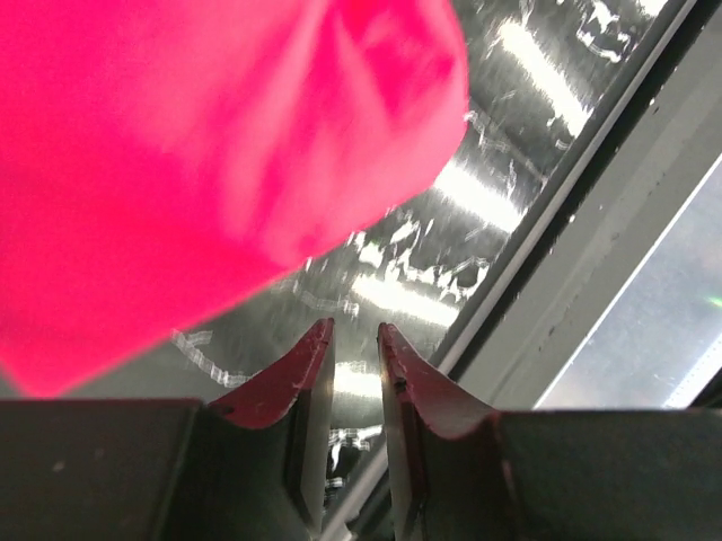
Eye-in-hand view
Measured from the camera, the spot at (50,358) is 6 inches away.
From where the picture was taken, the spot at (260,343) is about 8 inches away.
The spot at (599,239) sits 12 inches from the camera.
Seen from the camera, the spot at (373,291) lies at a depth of 9 inches.
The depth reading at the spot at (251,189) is 6 inches.
